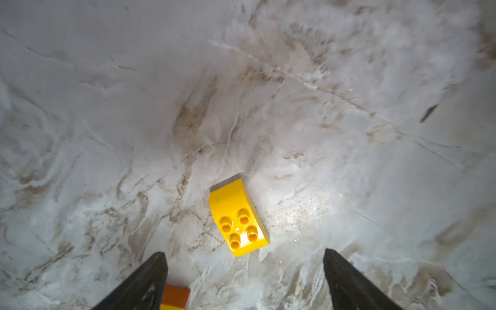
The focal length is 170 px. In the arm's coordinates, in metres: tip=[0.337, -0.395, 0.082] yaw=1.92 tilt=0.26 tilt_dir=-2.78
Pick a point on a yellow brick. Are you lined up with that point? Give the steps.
Yellow brick: at (238, 218)
Going straight down, the gripper lands at: (245, 215)
Offset right in the image ≈ -0.006 m
Offset up in the image ≈ -0.004 m
Image right, in the arm's axes = (cos(yaw), sin(yaw)) = (cos(1.92), sin(1.92)) = (-0.342, 0.940)
Image up, in the arm's axes = (-sin(yaw), cos(yaw)) = (-0.940, -0.342)
Move = offset right × image right + offset up × image up = -0.006 × (-0.342, 0.940) + (-0.004) × (-0.940, -0.342) = (0.006, -0.004) m
Goal = tip + move = (0.337, -0.395) + (0.006, -0.004) = (0.343, -0.399) m
Length of the move = √(0.006² + (-0.004)²) = 0.007 m
Lined up (within 0.02 m)? 0.007 < 0.02, so yes
